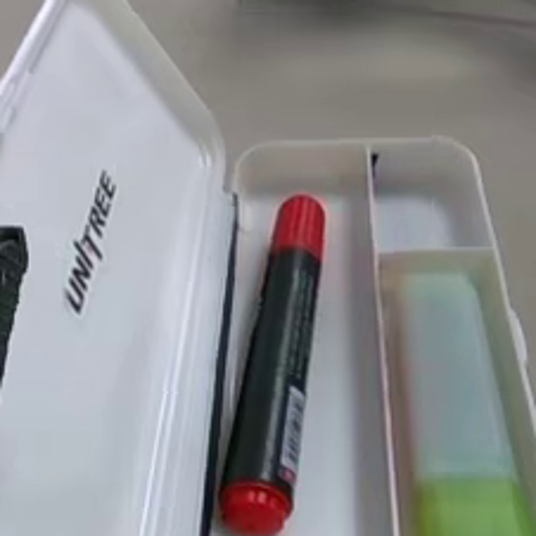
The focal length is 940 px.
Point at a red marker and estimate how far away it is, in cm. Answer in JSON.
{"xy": [276, 359], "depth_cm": 25.8}
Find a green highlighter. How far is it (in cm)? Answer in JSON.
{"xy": [463, 451], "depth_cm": 23.2}
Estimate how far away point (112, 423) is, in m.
0.221
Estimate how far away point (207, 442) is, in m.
0.243
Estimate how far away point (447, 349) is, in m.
0.262
